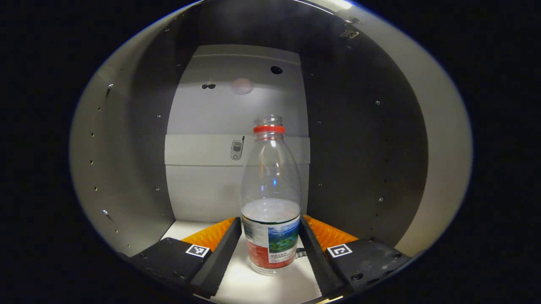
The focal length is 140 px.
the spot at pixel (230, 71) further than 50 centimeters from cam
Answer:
no
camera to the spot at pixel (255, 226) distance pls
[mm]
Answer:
about 110 millimeters
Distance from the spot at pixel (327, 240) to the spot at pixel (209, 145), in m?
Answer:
about 0.274 meters
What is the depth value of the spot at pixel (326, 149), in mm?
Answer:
about 261 millimeters
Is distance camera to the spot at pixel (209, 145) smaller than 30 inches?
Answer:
yes
